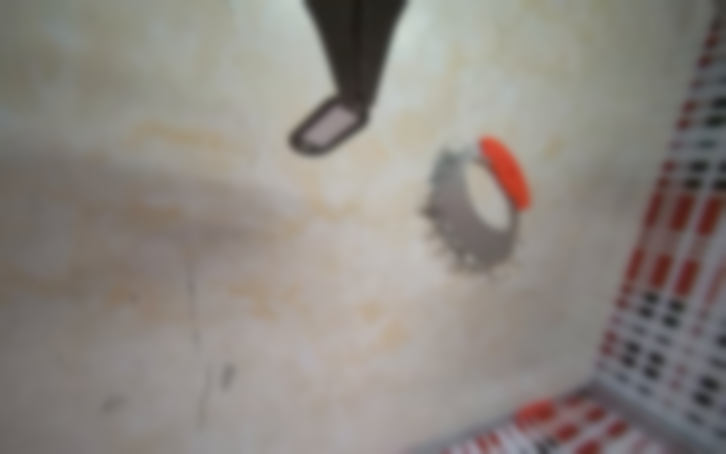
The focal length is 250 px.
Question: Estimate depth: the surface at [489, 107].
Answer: approx. 27.9 cm

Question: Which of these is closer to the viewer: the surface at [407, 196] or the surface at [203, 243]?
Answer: the surface at [203, 243]

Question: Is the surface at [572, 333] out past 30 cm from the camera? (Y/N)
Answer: Y

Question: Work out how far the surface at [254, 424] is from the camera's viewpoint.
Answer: approx. 24.1 cm

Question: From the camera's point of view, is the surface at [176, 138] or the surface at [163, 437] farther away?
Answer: the surface at [163, 437]

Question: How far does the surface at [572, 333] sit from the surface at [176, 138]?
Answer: approx. 66.5 cm

